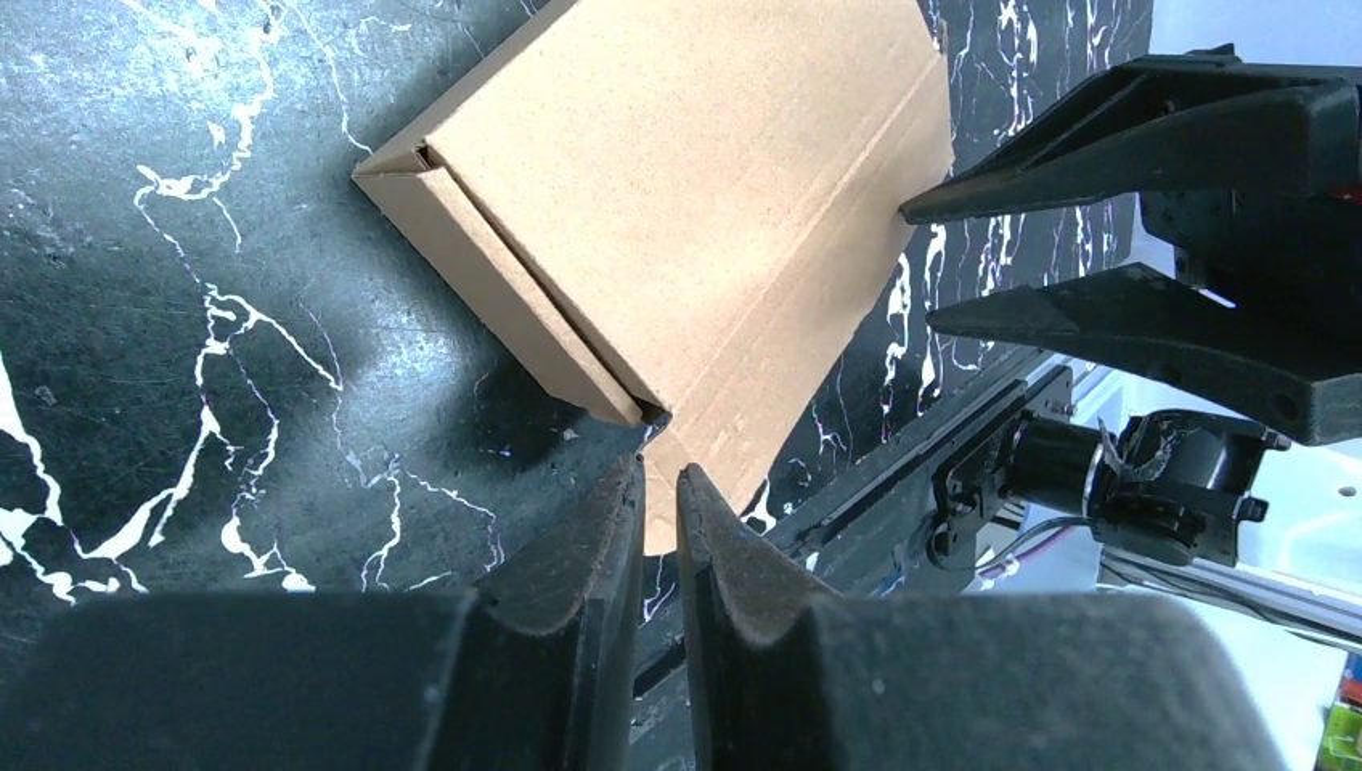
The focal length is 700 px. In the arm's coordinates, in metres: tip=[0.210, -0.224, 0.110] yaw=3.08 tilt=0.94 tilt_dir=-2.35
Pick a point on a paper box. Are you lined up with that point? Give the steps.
Paper box: at (644, 185)
Spot straight below the gripper: (457, 398)
Gap right in the image ≈ 0.026 m
Gap up in the image ≈ 0.063 m
Image right, in the arm's axes = (cos(yaw), sin(yaw)) = (cos(3.08), sin(3.08)) = (-0.998, 0.062)
Image up, in the arm's axes = (-sin(yaw), cos(yaw)) = (-0.062, -0.998)
Move = gap right · image right + gap up · image up = 0.026 · (-0.998, 0.062) + 0.063 · (-0.062, -0.998) = (-0.030, -0.061) m
Target = tip + move = (0.210, -0.224) + (-0.030, -0.061) = (0.180, -0.285) m
Distance to move = √((-0.030)² + (-0.061)²) = 0.068 m
Lined up (within 0.02 m)? 0.068 ≥ 0.02, so no
